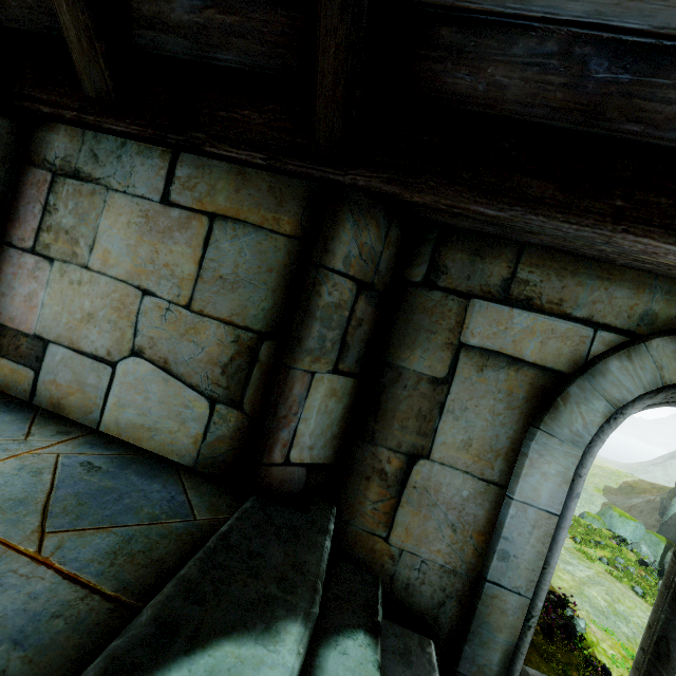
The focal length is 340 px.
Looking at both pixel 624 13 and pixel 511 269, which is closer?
pixel 624 13

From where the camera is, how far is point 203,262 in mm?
1654

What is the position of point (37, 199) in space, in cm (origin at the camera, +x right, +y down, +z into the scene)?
(-162, -75, 182)

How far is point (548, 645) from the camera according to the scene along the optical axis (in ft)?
53.3

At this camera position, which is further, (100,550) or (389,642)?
(389,642)

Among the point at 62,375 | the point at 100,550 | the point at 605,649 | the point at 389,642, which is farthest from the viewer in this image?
the point at 605,649

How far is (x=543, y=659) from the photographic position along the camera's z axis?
51.3 feet

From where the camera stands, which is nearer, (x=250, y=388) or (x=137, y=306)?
(x=250, y=388)

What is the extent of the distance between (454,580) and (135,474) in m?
1.60

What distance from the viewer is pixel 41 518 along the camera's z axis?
1.10 meters

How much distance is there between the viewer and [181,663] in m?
0.77

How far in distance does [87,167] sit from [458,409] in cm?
229

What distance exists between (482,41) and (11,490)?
2290 mm

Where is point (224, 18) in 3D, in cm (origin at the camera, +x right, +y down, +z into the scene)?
(-47, -133, 141)

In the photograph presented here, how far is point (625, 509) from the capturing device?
5341 centimetres

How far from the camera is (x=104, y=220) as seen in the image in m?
1.75

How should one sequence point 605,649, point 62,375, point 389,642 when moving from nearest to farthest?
point 389,642 < point 62,375 < point 605,649

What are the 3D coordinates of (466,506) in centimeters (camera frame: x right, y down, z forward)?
(64, 84, 168)

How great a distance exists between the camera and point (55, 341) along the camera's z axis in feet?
5.88

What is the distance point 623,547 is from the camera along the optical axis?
29.2 m

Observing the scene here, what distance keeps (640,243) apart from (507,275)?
1.63 ft

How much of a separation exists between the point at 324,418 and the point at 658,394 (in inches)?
59.2

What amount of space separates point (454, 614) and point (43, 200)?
9.93 feet
